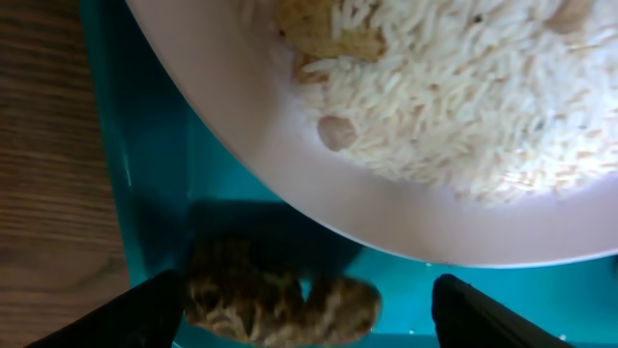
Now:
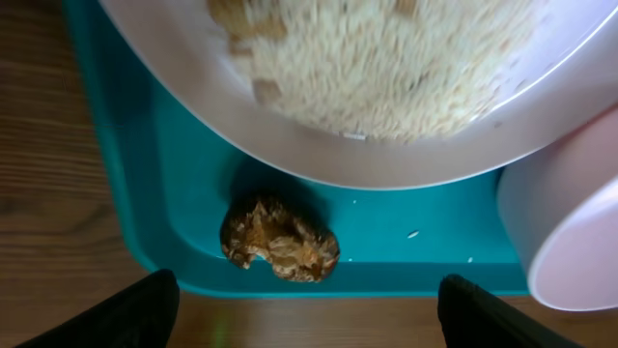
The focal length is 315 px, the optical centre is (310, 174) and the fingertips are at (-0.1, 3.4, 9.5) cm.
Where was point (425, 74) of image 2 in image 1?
[561, 113]
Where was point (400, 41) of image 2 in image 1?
[544, 66]
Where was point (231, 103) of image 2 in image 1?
[291, 151]
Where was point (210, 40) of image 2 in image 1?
[269, 59]
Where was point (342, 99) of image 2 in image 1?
[438, 142]
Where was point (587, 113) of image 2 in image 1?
out of view
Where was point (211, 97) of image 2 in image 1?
[272, 147]
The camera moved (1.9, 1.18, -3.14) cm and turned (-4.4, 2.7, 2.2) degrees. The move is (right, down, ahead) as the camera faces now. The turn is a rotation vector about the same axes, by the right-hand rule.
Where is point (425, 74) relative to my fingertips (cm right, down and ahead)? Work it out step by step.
In image 1: (561, 113)
Lens distortion: small
With the camera's turn undone = (561, 113) rotated by (4.4, -2.7, -2.2) degrees = (539, 81)
Shift in x = 539 - 425 = 114 px
Pixels from centre = 539 - 310 = 229 px
Depth = (focal length × move right - pixels from centre × move ahead) / shift = (315 × 1.9 - 229 × (-3.14)) / 114 = (598.5 - (-719.06)) / 114 = 1317.56 / 114 = 11.6 cm
Right of the camera = (x - centre x) × depth / focal length = (425 - 310) × 11.6 / 315 = 4.2 cm
Down from the camera = (y - centre y) × depth / focal length = (74 - 174) × 11.6 / 315 = -3.7 cm
From the fingertips = (right, down, depth) - fingertips = (4.2, -3.7, 11.6) - (-0.1, 3.4, 9.5) = (4.3, -7.1, 2.1) cm
If I closed now, would that point be between the fingertips? no
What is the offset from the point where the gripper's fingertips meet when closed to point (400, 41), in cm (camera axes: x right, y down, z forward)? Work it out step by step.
In image 1: (544, 66)
Lens distortion: small
With the camera's turn undone = (544, 66) rotated by (4.4, -2.7, -2.2) degrees = (524, 34)
Shift in x = 524 - 400 = 124 px
Pixels from centre = 524 - 310 = 214 px
Depth = (focal length × move right - pixels from centre × move ahead) / shift = (315 × 1.9 - 214 × (-3.14)) / 124 = (598.5 - (-671.96)) / 124 = 1270.46 / 124 = 10.2 cm
Right of the camera = (x - centre x) × depth / focal length = (400 - 310) × 10.2 / 315 = 2.9 cm
Down from the camera = (y - centre y) × depth / focal length = (41 - 174) × 10.2 / 315 = -4.3 cm
From the fingertips = (right, down, depth) - fingertips = (2.9, -4.3, 10.2) - (-0.1, 3.4, 9.5) = (3.0, -7.7, 0.7) cm
If I closed now, would that point be between the fingertips? no
